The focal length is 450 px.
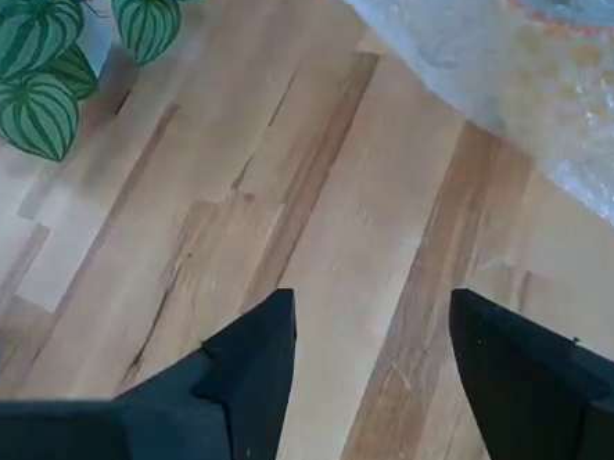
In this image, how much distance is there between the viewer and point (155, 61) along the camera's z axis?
0.379 meters

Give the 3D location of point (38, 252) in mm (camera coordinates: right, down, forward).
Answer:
(-199, 17, 344)

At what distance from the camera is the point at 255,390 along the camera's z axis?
7.1cm

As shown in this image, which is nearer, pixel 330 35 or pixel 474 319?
pixel 474 319

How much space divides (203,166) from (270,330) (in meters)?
0.255

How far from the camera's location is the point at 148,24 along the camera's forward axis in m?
0.330

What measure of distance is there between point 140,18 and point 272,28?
9.4 cm

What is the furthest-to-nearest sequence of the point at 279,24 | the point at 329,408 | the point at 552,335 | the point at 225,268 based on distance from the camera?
the point at 279,24 → the point at 225,268 → the point at 329,408 → the point at 552,335

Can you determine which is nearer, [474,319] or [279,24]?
[474,319]

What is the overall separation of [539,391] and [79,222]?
344 millimetres

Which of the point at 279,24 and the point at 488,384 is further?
the point at 279,24

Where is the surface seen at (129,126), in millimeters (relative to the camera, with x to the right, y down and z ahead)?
(-138, -81, 361)

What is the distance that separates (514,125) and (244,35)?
0.719 ft

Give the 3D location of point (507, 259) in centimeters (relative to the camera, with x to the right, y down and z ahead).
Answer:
(10.6, 1.6, 22.9)

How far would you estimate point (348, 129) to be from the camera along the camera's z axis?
0.957 feet

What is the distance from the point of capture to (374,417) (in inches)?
8.77

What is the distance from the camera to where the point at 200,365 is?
6.9cm

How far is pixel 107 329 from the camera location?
297mm

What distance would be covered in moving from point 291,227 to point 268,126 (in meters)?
0.081

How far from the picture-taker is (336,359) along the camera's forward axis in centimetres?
24.0

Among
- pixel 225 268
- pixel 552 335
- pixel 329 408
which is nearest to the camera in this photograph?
pixel 552 335

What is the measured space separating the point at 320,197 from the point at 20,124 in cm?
20.7

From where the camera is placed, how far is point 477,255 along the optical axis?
234 mm
